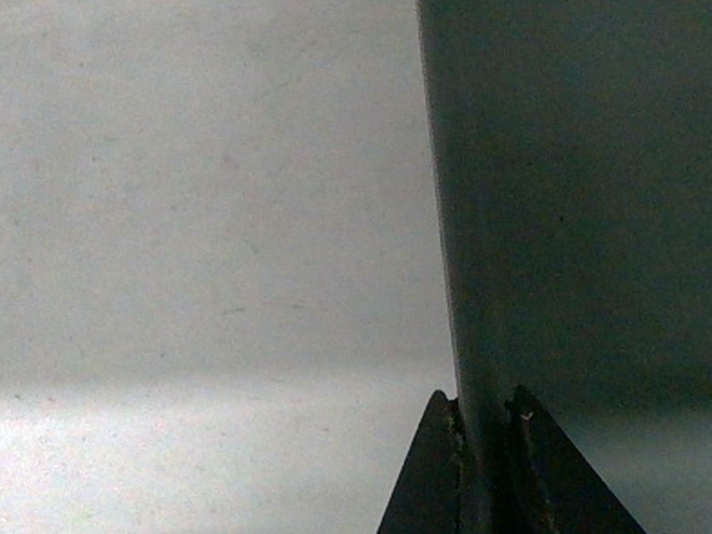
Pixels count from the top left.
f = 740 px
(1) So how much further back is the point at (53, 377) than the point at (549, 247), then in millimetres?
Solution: 82
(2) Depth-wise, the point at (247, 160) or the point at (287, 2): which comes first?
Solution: point at (247, 160)
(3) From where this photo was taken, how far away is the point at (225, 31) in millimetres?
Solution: 280
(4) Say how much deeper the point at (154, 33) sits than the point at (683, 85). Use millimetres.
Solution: 138
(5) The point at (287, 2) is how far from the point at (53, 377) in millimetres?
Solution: 167
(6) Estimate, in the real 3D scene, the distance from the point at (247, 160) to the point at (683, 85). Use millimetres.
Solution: 144
